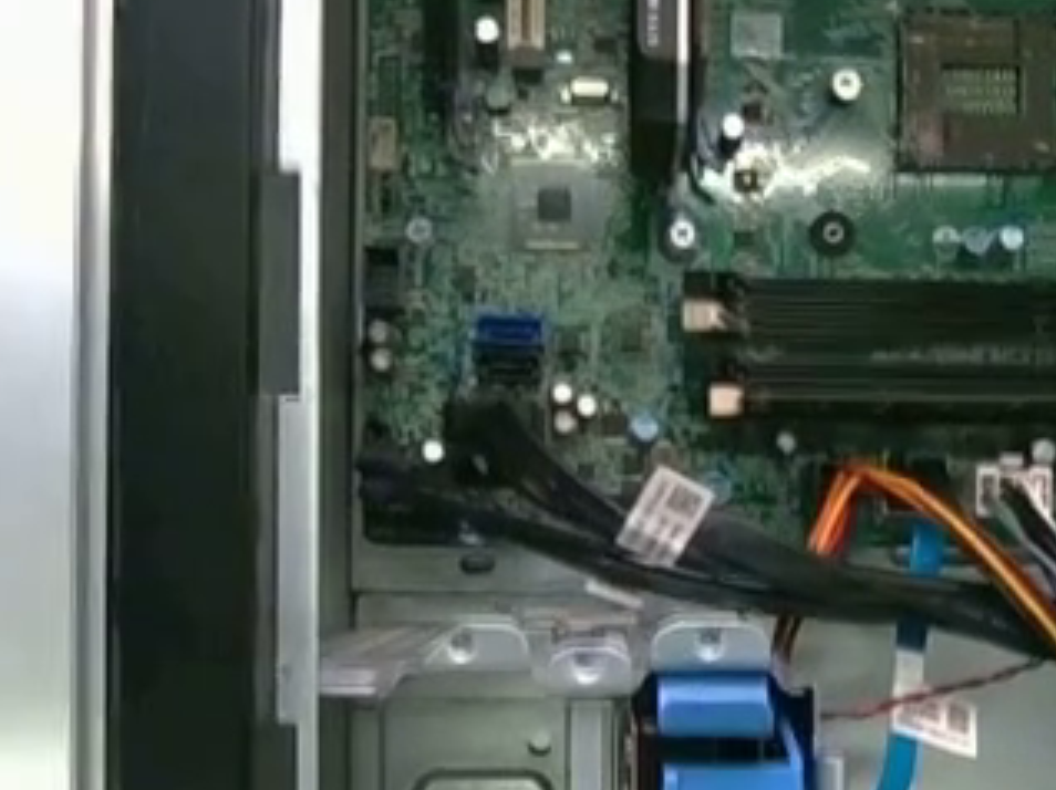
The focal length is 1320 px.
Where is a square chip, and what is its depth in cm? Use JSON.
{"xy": [977, 74], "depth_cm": 33.8}
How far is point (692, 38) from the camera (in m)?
0.270
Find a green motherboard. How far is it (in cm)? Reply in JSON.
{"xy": [718, 190], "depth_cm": 33.6}
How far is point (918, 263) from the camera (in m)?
0.339
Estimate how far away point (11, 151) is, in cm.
34.8
